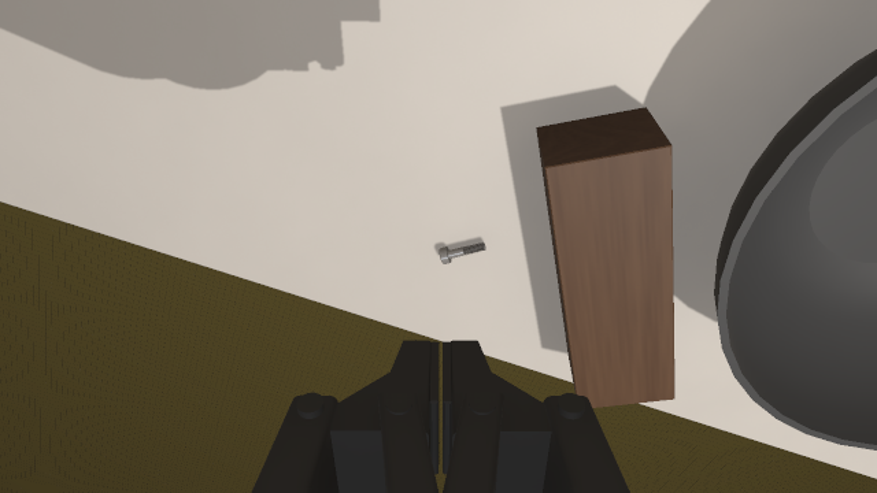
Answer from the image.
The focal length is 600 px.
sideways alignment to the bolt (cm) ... right 0.8
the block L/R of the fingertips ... right
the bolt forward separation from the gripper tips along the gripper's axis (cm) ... 13.2
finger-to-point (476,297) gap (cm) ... 16.2
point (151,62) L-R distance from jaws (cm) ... left 11.2
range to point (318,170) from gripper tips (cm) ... 15.0
